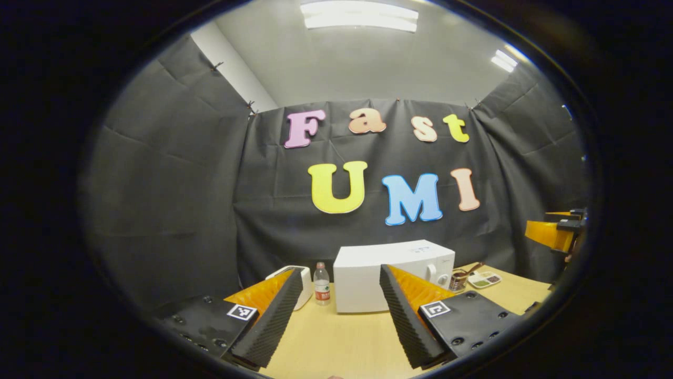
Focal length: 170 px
Distance of the point at [213, 217] from the lens?
Approx. 71.4 centimetres
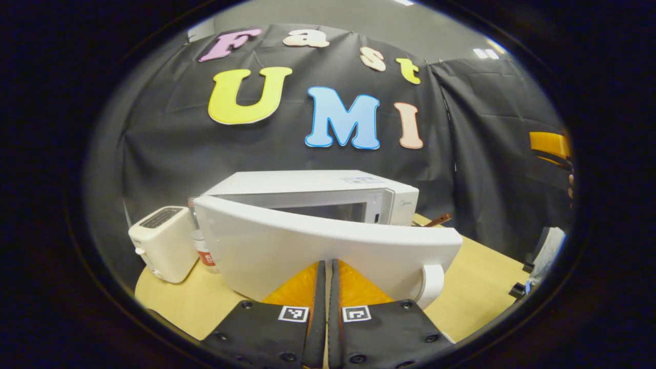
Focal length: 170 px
Distance of the microwave at pixel [312, 189] from the lens?
Approx. 27.9 centimetres
